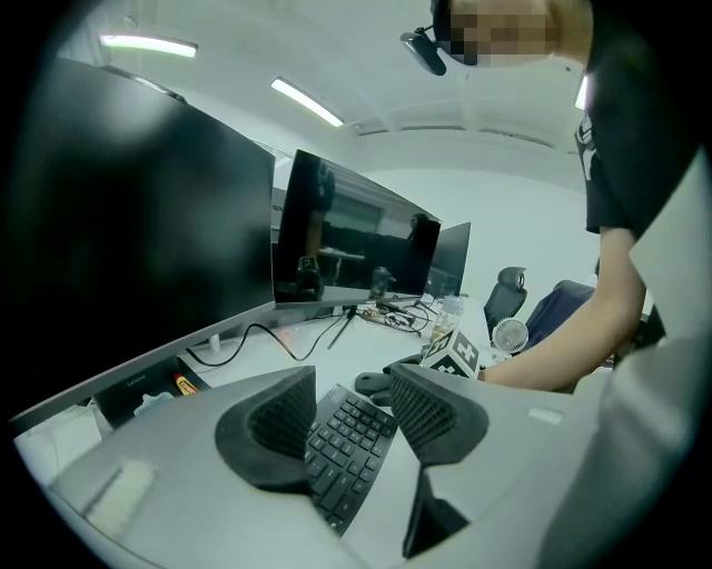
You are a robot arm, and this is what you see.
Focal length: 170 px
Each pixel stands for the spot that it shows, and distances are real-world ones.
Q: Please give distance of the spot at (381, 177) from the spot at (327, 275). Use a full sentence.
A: Measured in 3D, the distance from the spot at (381, 177) to the spot at (327, 275) is 334.3 centimeters.
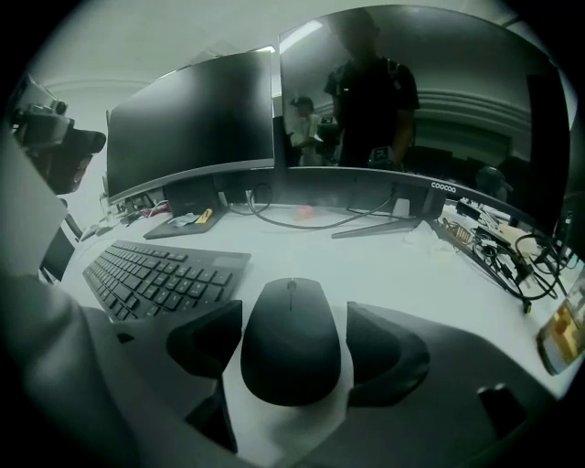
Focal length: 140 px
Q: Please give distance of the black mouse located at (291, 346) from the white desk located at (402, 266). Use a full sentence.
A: Measured in 3D, the distance from the black mouse located at (291, 346) to the white desk located at (402, 266) is 17.6 centimeters.
